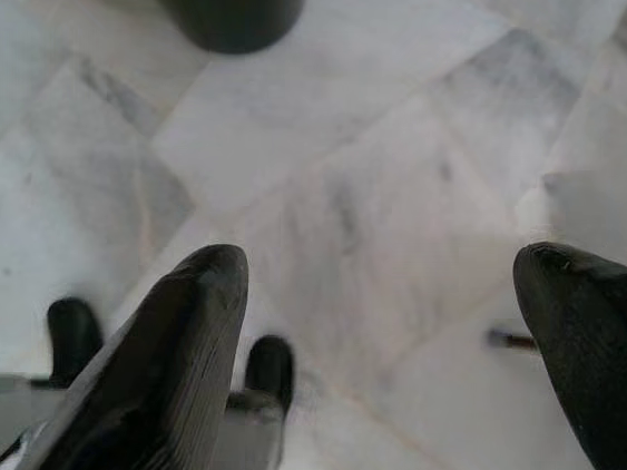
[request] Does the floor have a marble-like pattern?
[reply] Yes, it does.
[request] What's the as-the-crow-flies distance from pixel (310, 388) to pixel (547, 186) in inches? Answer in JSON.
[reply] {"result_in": 19.5}
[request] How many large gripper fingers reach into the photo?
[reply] Two fingers
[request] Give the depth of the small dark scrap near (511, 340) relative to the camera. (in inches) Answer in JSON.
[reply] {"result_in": 25.7}
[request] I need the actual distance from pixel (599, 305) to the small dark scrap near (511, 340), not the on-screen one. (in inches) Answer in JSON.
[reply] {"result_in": 25.6}
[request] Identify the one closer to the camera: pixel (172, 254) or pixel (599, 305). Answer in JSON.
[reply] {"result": "pixel (599, 305)"}
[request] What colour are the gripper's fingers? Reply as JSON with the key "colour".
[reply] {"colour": "black"}
